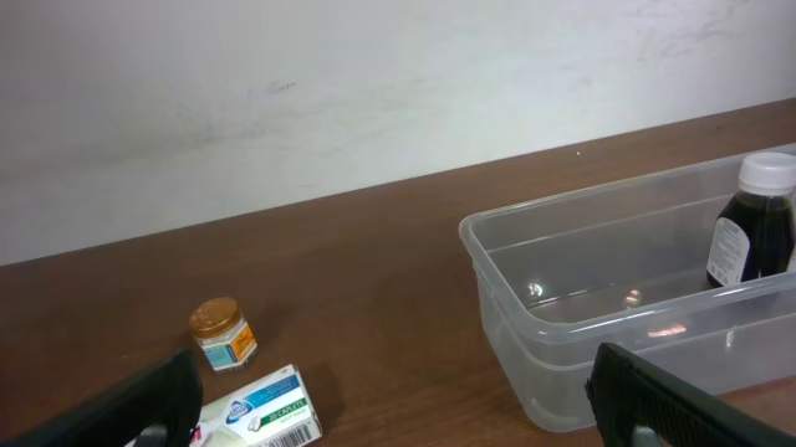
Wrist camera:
[request] How much lateral travel brings the tool tip in line with the container at (590,255) (millimetres)?
[reply] Right 158 mm.
[request] How much lateral travel brings the tool tip in line with the white cap (millimetres)?
[reply] Right 248 mm.
[request] How much lateral travel brings the tool tip in line with the jar (millimetres)?
[reply] Left 143 mm.
[request] How far forward until the jaws are level with the white cap (millimetres)?
[reply] 186 mm.
[request] If we only count the gripper's forward direction, how far is the jar from the fingertips (millimetres)?
[reply] 178 mm.
[request] Along the approach axis only, how far from the fingertips to the container at (590,255) (millimetres)?
[reply] 219 mm.
